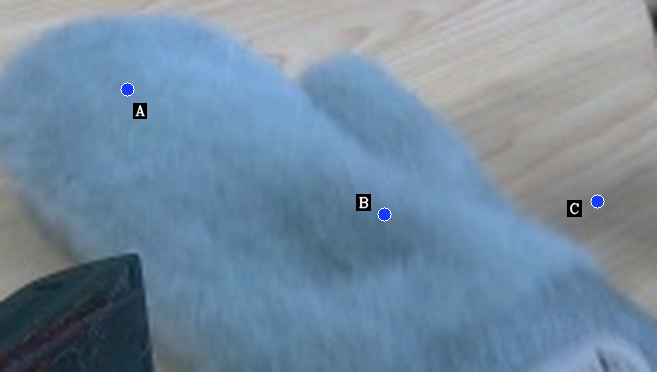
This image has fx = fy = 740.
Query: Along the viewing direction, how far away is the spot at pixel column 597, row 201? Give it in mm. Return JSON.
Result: {"result_mm": 286}
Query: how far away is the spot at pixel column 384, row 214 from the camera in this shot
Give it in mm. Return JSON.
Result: {"result_mm": 170}
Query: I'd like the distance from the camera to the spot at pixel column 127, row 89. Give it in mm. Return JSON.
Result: {"result_mm": 196}
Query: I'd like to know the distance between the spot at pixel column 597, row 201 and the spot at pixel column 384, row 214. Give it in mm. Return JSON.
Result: {"result_mm": 150}
